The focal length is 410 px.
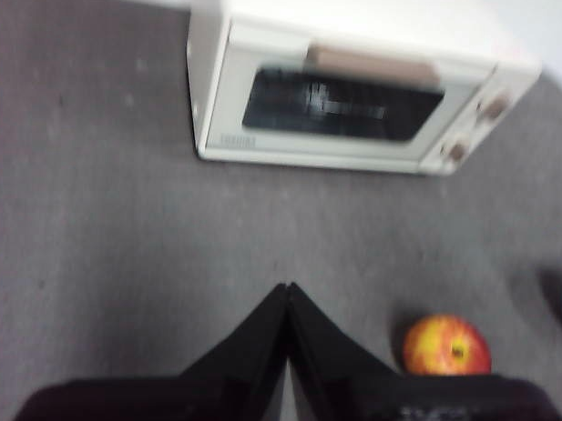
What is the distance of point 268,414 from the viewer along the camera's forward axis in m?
0.093

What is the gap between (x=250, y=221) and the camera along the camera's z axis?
46.9 centimetres

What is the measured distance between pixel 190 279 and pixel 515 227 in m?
0.471

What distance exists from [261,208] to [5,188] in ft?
0.841

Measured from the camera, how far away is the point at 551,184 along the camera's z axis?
69.4 cm

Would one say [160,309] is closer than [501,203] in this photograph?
Yes

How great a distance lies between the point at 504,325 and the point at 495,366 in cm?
5.9

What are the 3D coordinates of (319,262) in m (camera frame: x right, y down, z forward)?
(0.043, 0.058, 0.461)

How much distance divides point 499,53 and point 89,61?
48.9cm

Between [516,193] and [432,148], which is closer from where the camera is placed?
[432,148]

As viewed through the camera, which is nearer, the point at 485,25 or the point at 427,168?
the point at 485,25

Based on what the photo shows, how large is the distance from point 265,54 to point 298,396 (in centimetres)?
32.8

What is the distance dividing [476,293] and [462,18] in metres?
0.323

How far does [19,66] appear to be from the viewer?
1.647ft

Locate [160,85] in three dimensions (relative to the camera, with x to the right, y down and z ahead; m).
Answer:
(-0.160, -0.166, 0.557)

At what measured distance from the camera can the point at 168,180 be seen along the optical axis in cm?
47.0

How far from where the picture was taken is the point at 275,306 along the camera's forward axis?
11.1 cm

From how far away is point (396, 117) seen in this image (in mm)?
476

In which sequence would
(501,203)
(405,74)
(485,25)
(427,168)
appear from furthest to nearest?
1. (501,203)
2. (427,168)
3. (485,25)
4. (405,74)

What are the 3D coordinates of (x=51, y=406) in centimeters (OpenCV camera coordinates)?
(-2.9, 2.5, 5.3)

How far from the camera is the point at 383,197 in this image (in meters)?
0.556

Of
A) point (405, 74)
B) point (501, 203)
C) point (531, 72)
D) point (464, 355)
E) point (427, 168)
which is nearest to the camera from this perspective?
point (464, 355)

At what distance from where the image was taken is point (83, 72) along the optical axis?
1.732 feet
